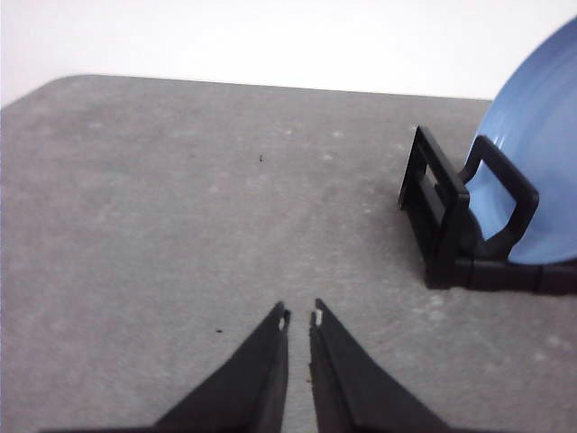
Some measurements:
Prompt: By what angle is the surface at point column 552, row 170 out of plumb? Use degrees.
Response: 26

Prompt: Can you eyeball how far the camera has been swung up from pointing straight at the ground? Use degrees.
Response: 56

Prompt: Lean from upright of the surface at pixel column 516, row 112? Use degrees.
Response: 23

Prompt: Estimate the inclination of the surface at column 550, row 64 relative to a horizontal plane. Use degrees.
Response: 87

